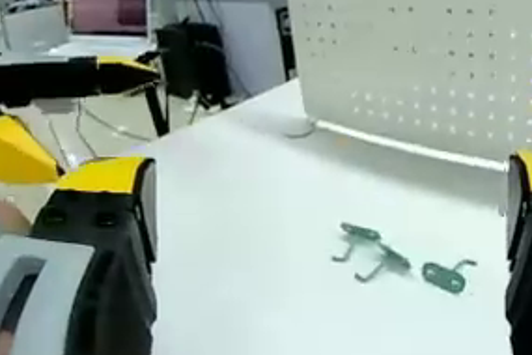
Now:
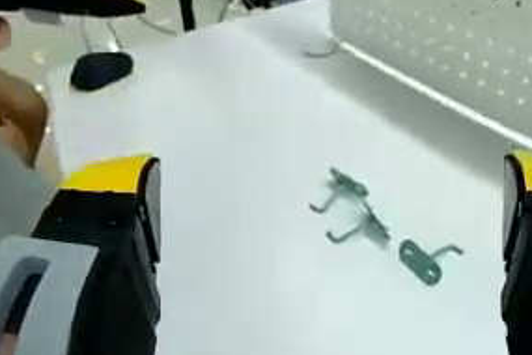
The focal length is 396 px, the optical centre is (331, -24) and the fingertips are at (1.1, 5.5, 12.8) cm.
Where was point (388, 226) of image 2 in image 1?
[406, 257]
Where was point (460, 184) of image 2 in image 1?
[459, 212]
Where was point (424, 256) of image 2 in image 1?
[446, 271]
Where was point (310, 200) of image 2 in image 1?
[331, 253]
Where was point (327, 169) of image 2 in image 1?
[338, 225]
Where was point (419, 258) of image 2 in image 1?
[441, 275]
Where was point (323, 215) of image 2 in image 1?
[346, 263]
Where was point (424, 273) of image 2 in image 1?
[449, 285]
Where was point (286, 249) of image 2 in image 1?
[319, 296]
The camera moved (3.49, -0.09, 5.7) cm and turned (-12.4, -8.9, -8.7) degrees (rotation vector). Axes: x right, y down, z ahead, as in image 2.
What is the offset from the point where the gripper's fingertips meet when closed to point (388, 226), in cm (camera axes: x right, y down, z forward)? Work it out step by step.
Match in image 1: (406, 257)
Lens distortion: too large to triangulate
Depth by eye ≈ 28.3 cm
Right of the camera ≈ 4.8 cm
Down from the camera ≈ 21.0 cm
From the fingertips = (right, down, depth) − fingertips = (4.8, 21.0, 28.3) − (1.1, 5.5, 12.8) = (3.7, 15.5, 15.5) cm
Between the fingers? no
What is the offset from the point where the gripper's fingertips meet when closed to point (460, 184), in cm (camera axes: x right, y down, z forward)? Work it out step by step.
Match in image 1: (459, 212)
Lens distortion: too large to triangulate
Depth by eye ≈ 32.5 cm
Right of the camera ≈ 12.2 cm
Down from the camera ≈ 19.7 cm
From the fingertips = (right, down, depth) − fingertips = (12.2, 19.7, 32.5) − (1.1, 5.5, 12.8) = (11.1, 14.2, 19.7) cm
Between the fingers? no
